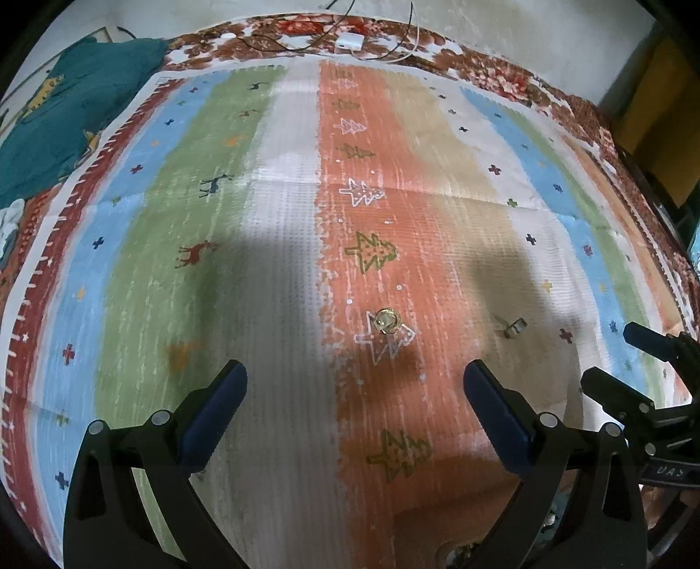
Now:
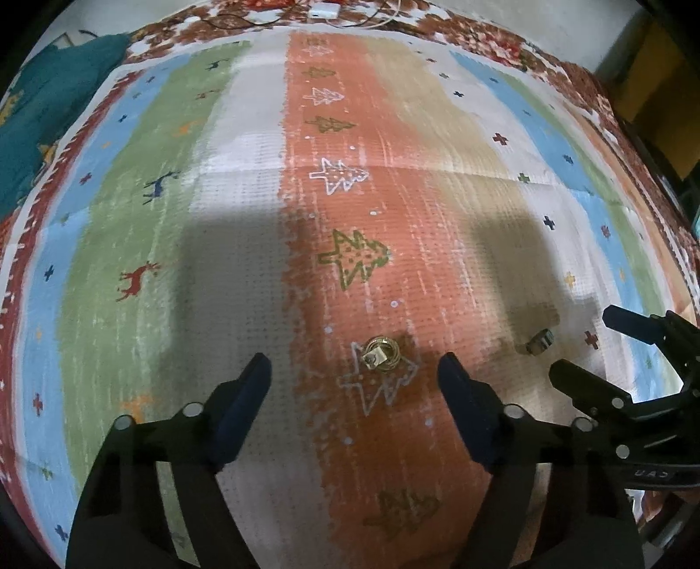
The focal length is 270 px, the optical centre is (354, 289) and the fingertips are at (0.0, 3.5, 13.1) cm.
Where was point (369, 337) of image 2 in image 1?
[379, 308]
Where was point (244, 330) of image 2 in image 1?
[287, 295]
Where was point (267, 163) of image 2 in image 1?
[305, 178]
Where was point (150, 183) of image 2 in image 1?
[206, 181]
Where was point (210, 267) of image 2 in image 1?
[261, 249]
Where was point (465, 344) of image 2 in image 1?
[452, 322]
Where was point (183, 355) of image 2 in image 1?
[233, 311]
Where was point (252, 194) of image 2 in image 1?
[294, 200]
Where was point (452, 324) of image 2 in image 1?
[442, 306]
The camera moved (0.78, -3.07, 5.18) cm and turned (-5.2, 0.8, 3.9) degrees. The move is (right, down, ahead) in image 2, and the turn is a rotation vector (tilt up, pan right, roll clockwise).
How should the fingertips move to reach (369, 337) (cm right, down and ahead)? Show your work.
Match in image 1: (379, 308)
Lens distortion: small
With the camera's turn undone = (379, 308) rotated by (5.2, -0.8, -3.9) degrees = (376, 282)
Shift in y = 282 − 337 = -55 px
Pixels from centre = 282 − 289 = -7 px
Depth = (focal length × move down − pixels from centre × move ahead) ÷ shift = (270 × (-3.07) − (-7) × 5.18) ÷ (-55) = (-828.9 − (-36.26)) ÷ (-55) = -792.64 ÷ (-55) = 14.4 cm
Right of the camera = (x − centre x) × depth ÷ focal length = (369 − 354) × 14.4 ÷ 270 = 0.8 cm
Down from the camera = (y − centre y) × depth ÷ focal length = (337 − 289) × 14.4 ÷ 270 = 2.6 cm
Offset = (right, down, depth) − fingertips = (0.8, 2.6, 14.4) − (0.0, 3.5, 13.1) = (0.8, -0.9, 1.3) cm
Between the fingers? no
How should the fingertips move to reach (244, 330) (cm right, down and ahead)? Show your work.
Match in image 1: (287, 295)
Lens distortion: small
With the camera's turn undone = (287, 295) rotated by (5.2, -0.8, -3.9) degrees = (283, 275)
Shift in y = 275 − 330 = -55 px
Pixels from centre = 275 − 289 = -14 px
Depth = (focal length × move down − pixels from centre × move ahead) ÷ shift = (270 × (-3.07) − (-14) × 5.18) ÷ (-55) = (-828.9 − (-72.52)) ÷ (-55) = -756.38 ÷ (-55) = 13.8 cm
Right of the camera ≈ -6.0 cm
Down from the camera ≈ 2.2 cm
Offset = (right, down, depth) − fingertips = (-6.0, 2.2, 13.8) − (0.0, 3.5, 13.1) = (-6.0, -1.3, 0.7) cm
Between the fingers? no
